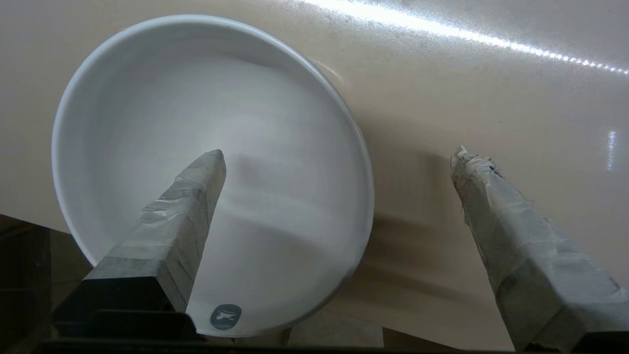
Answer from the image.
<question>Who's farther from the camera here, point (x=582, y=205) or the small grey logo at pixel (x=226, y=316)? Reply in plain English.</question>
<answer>Of the pair point (x=582, y=205) and the small grey logo at pixel (x=226, y=316), the one farther out is point (x=582, y=205).</answer>
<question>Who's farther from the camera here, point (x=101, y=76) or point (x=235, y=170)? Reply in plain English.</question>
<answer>Of the pair point (x=101, y=76) and point (x=235, y=170), the one farther out is point (x=235, y=170).</answer>
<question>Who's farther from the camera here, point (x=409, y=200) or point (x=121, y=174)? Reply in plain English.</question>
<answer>Of the pair point (x=409, y=200) and point (x=121, y=174), the one farther out is point (x=409, y=200).</answer>
